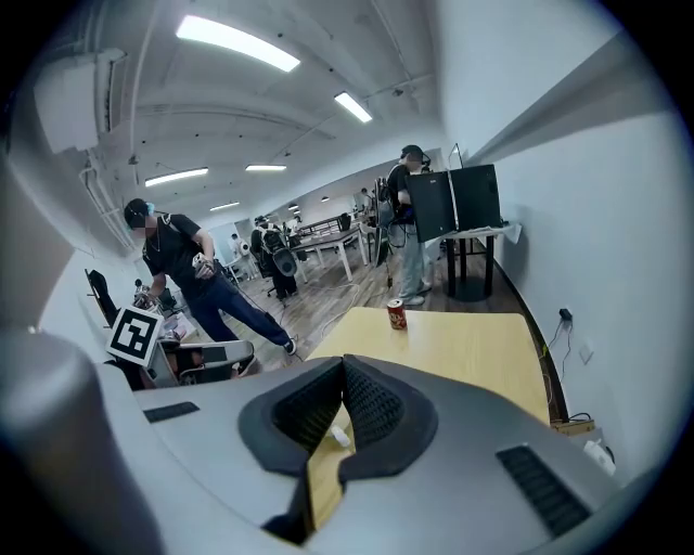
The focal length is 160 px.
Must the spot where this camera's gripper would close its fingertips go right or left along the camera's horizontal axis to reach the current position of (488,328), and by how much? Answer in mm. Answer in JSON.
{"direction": "right", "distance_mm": 408}

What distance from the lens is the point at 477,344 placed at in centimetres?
33.0

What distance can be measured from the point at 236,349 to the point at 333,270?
3.294 metres

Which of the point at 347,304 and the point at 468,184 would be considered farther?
the point at 347,304

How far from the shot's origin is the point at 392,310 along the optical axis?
466mm

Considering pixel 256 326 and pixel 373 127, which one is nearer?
pixel 256 326

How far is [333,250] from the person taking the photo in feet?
17.415

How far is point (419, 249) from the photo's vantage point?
4.742 feet

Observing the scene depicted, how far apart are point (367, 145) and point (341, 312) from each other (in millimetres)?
4288

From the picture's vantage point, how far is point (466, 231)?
1082 millimetres

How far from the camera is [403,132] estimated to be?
3.135 metres

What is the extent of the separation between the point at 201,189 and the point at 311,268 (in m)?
4.740

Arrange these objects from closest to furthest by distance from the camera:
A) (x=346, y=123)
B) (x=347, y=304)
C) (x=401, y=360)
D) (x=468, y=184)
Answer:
(x=401, y=360), (x=468, y=184), (x=347, y=304), (x=346, y=123)

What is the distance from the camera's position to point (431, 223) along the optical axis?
1.057 m

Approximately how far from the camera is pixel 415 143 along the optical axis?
3.149m

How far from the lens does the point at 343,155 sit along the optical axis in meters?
4.109

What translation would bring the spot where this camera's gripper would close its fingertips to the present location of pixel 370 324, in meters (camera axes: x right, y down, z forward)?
(0.097, 0.129, 0.443)

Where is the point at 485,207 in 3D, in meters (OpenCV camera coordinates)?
(1.055, -0.485, 0.953)

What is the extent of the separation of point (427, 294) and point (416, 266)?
1.548ft

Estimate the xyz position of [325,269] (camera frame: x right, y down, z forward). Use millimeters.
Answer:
(-423, -68, 3721)

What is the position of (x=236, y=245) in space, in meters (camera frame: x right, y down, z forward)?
(-3.292, -0.822, 4.466)

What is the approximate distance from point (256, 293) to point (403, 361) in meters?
3.938

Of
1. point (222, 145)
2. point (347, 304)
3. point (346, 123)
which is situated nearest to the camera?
point (347, 304)

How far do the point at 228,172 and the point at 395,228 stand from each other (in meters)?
5.477

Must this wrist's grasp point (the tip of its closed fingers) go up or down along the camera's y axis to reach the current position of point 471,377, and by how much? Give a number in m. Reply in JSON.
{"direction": "down", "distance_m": 0.177}

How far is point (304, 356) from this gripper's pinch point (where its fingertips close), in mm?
1581

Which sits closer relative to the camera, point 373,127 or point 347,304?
point 347,304
